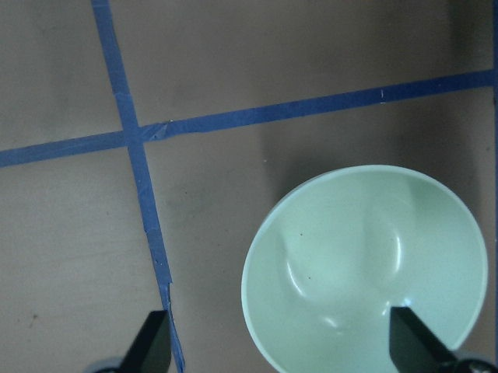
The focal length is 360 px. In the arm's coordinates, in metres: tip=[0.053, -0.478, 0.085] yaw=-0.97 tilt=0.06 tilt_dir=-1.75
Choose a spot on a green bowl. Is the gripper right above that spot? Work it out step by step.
Green bowl: pixel (366, 240)
Where the gripper would land: (265, 266)
Offset right in the picture ≈ 0.069 m
Offset up in the picture ≈ 0.007 m
Picture right, in the arm's axes = (cos(yaw), sin(yaw)) = (cos(-0.97), sin(-0.97)) = (0.565, -0.825)
Picture up, in the arm's axes = (-sin(yaw), cos(yaw)) = (0.825, 0.565)
Move = offset right × picture right + offset up × picture up = 0.069 × (0.565, -0.825) + 0.007 × (0.825, 0.565) = (0.045, -0.053) m
New position = tip + move = (0.053, -0.478) + (0.045, -0.053) = (0.098, -0.531) m
Length of the move = √(0.045² + (-0.053)²) = 0.070 m
Lined up (within 0.02 m)? 0.070 ≥ 0.02, so no
